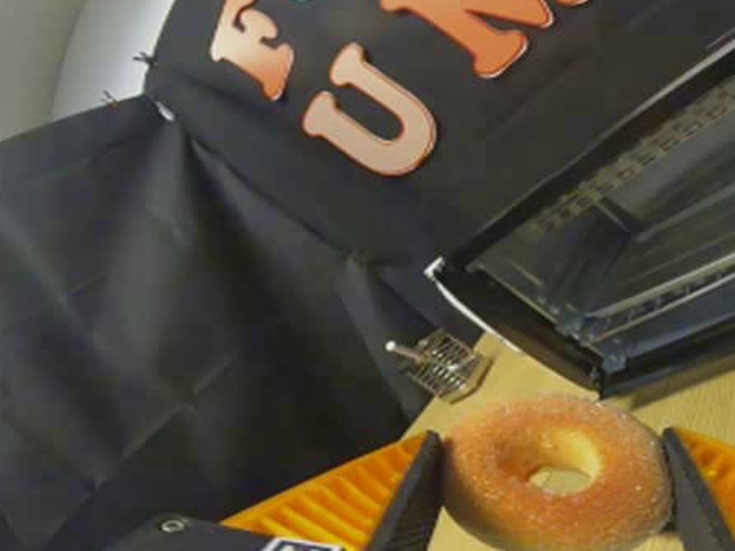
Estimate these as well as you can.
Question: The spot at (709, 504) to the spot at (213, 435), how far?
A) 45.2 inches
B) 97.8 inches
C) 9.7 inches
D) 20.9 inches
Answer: A) 45.2 inches

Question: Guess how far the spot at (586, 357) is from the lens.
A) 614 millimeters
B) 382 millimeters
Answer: B) 382 millimeters

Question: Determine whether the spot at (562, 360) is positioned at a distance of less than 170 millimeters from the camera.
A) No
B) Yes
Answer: A) No

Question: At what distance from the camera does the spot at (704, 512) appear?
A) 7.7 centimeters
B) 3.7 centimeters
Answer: A) 7.7 centimeters

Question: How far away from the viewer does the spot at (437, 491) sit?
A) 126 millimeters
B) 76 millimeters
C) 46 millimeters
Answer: A) 126 millimeters

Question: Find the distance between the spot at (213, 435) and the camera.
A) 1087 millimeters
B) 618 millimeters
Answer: A) 1087 millimeters

